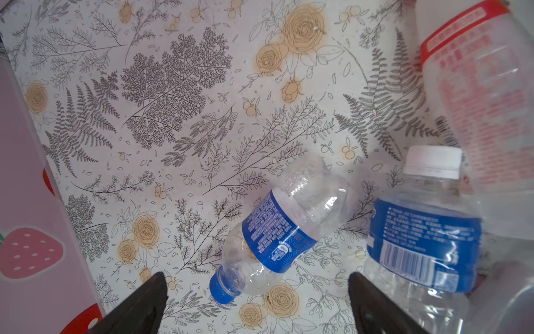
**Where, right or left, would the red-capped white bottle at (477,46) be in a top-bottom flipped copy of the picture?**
Right.

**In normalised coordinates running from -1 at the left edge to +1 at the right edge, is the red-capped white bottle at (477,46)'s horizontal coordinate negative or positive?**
Positive.

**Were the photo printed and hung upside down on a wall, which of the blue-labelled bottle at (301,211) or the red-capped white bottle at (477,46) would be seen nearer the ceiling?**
The blue-labelled bottle.

